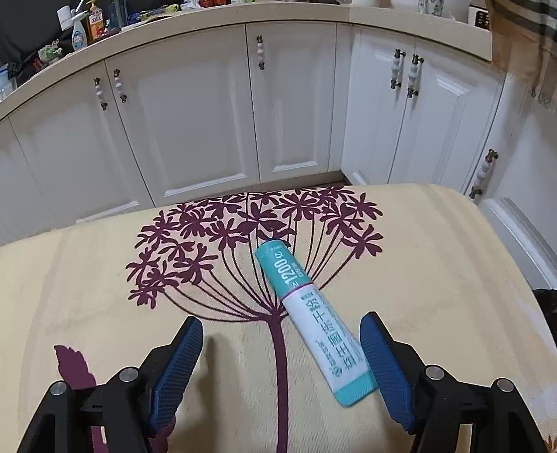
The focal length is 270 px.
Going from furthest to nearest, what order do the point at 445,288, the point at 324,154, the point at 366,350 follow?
the point at 324,154 > the point at 445,288 > the point at 366,350

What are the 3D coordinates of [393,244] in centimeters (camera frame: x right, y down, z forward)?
(7.1, 1.0, 15.5)

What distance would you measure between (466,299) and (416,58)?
0.603m

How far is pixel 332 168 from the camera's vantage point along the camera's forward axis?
1.129 meters

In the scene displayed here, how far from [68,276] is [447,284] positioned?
255mm

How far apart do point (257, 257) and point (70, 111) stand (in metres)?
0.912

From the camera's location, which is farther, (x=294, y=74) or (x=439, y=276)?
(x=294, y=74)

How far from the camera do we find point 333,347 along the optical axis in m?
0.106

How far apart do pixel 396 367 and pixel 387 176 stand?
80.5cm

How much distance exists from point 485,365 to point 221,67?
0.885m

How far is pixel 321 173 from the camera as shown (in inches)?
44.57

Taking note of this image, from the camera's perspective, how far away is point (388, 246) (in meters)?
0.154

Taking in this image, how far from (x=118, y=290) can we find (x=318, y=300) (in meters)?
0.120

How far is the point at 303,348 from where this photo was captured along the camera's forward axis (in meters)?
0.115

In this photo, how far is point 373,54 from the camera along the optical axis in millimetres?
649

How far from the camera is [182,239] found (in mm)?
166

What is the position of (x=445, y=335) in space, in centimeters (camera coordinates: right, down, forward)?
(8.7, 5.5, 11.1)

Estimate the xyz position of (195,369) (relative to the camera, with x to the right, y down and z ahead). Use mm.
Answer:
(-40, 67, 109)

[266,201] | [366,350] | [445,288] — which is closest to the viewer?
[366,350]

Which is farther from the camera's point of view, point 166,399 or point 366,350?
point 366,350

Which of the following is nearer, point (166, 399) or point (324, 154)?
point (166, 399)

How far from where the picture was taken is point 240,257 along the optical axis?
155 millimetres

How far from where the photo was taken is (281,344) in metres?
0.118
